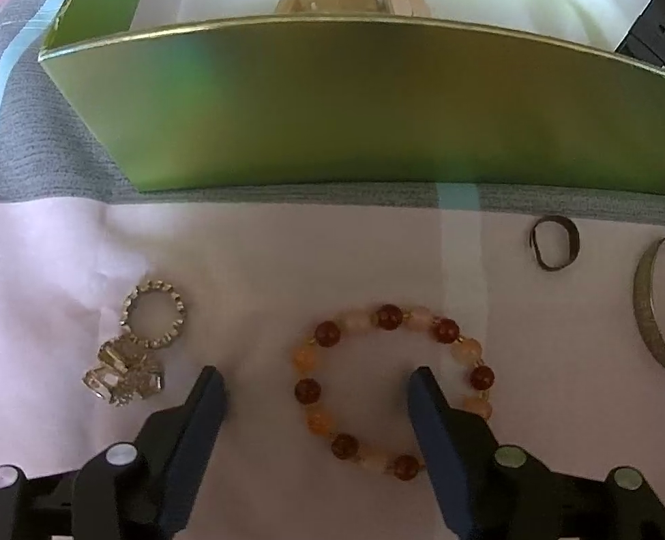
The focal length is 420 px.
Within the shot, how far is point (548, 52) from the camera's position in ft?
0.249

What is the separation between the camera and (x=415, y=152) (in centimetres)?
12.1

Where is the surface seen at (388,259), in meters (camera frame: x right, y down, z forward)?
(0.018, -0.003, 0.133)

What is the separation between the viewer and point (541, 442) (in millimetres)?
119

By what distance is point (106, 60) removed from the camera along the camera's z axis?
0.072 meters

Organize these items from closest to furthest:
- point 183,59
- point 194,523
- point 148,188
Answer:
point 183,59
point 194,523
point 148,188

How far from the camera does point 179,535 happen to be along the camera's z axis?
0.343 ft

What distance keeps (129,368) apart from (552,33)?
0.786 ft

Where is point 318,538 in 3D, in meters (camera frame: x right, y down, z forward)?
(-0.003, 0.081, 0.108)

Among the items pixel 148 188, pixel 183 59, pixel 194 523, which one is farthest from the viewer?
pixel 148 188

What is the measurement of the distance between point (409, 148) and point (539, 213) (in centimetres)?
6.0

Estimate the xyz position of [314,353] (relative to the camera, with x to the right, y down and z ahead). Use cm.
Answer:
(-0.5, 2.5, 12.4)

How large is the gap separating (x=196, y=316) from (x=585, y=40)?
236 millimetres

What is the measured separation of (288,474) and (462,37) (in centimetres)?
12.2

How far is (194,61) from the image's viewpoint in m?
0.078

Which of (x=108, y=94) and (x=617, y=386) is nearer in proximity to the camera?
(x=108, y=94)

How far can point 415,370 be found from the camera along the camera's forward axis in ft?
0.378

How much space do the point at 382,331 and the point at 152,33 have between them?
10.1 centimetres

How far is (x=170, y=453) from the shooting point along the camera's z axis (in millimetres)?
76

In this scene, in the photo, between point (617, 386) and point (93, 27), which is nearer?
point (93, 27)

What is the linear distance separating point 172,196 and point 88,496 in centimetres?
10.2

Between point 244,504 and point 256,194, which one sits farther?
point 256,194

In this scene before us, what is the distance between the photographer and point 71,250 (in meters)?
0.127
